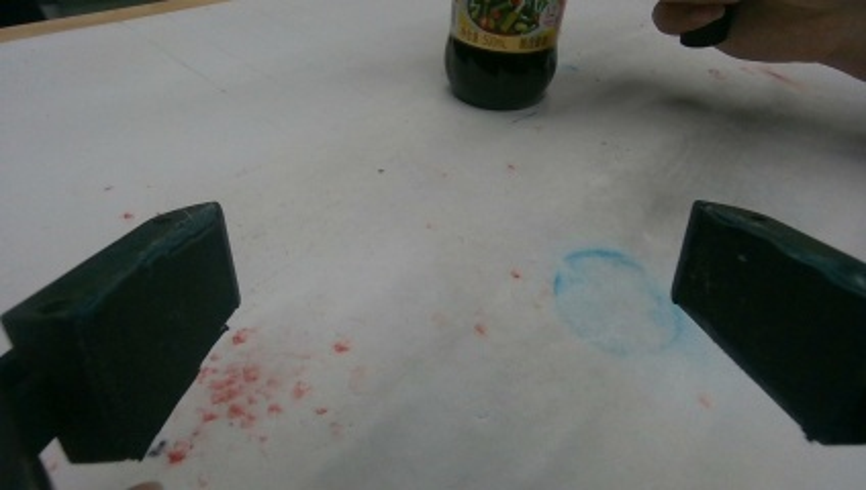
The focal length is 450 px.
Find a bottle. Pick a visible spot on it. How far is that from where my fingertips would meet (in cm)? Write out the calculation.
Where the fingertips would meet: pixel (452, 225), depth ≈ 10.8 cm
Bottle: pixel (501, 50), depth ≈ 28.6 cm
Ahead = object depth - fingertip depth = 28.6 - 10.8 = 17.8 cm
Right of the fingertips ≈ 3.9 cm
Down from the fingertips ≈ -12.2 cm
Total distance = sqrt(ahead^2 + right^2 + down^2) = sqrt(17.8^2 + 3.9^2 + (-12.2)^2) = 21.9 cm
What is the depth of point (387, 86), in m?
0.327
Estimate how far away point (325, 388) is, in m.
0.166
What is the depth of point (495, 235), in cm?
23.4
